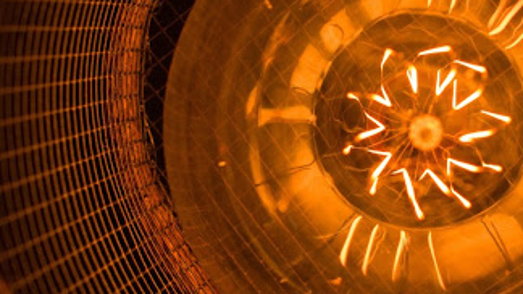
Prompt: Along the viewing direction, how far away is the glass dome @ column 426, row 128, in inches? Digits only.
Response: 9.0

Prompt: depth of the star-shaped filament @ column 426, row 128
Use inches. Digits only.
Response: 9.0

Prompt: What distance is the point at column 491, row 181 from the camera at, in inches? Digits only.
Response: 9.1

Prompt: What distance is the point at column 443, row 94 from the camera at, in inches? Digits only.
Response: 9.2

